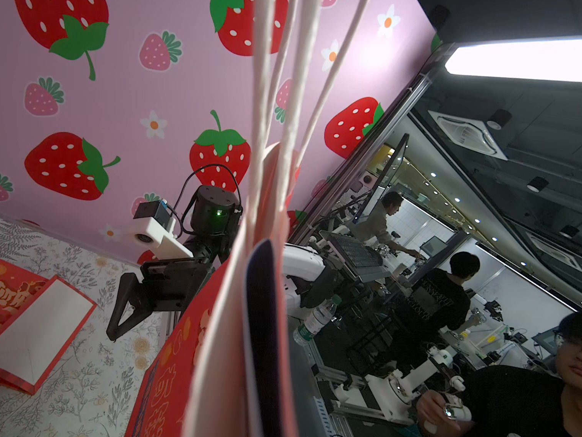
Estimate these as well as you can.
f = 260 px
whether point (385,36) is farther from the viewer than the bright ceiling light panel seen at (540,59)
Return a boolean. true
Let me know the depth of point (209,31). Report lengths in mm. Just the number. 542
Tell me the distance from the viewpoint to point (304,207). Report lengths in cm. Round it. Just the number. 83
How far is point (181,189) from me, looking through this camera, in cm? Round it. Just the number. 67
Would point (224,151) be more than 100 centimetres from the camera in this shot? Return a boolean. false
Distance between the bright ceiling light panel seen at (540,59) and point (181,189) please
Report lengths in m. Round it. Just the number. 0.75
